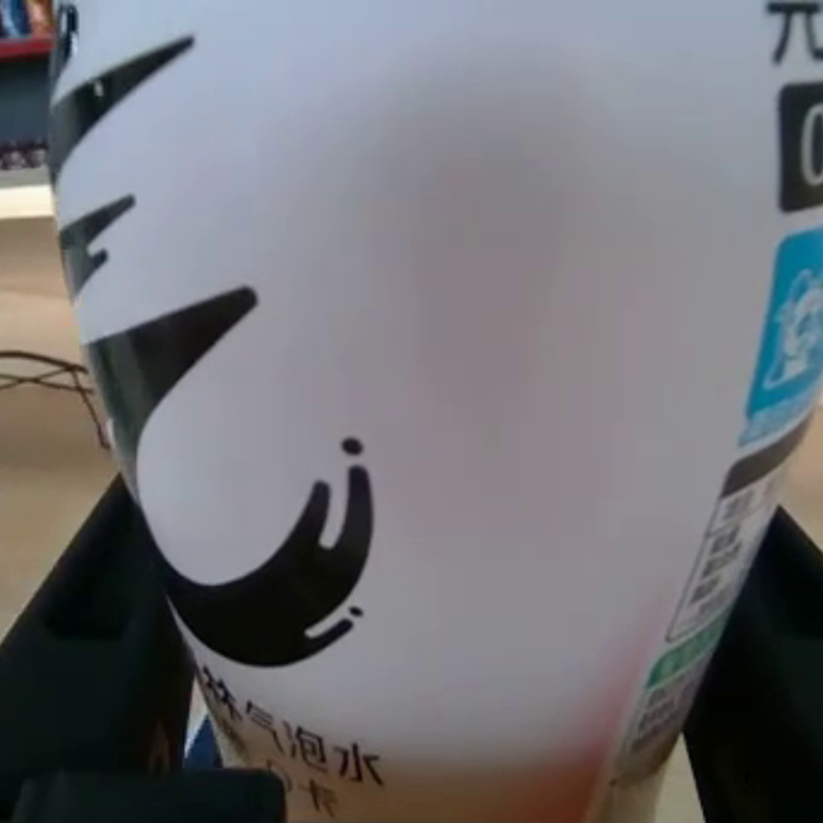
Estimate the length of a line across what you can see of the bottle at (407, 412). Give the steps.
True span ≈ 5.8 cm
Endpoints: (109, 412), (812, 412)
Span in the image = 812 − 109 = 703 px
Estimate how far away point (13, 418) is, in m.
0.570
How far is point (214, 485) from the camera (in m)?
0.064
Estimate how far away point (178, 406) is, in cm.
6.2
